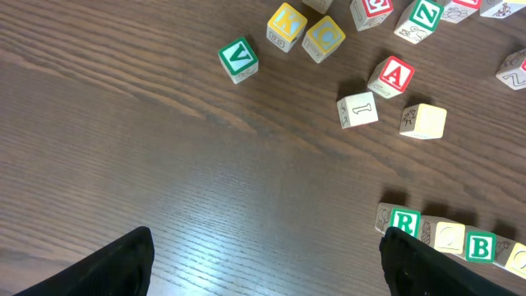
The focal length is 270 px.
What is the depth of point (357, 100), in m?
0.27
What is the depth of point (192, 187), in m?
0.29
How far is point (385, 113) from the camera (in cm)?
29.7
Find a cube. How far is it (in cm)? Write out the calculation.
Location: (288, 23)
Edge pixels: (272, 17), (298, 37)
Size in pixels = sqrt((298 - 272)^2 + (37 - 17)^2) = 33 px
Actual size: about 3.3 cm
Depth = focal length * actual size / size in pixels = 270 * 3.3 / 33 = 27.0 cm
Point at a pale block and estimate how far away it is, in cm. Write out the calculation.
Location: (357, 107)
Edge pixels: (354, 95), (360, 124)
Size in pixels = sqrt((360 - 354)^2 + (124 - 95)^2) = 30 px
Actual size: about 2.9 cm
Depth = focal length * actual size / size in pixels = 270 * 2.9 / 30 = 26.1 cm
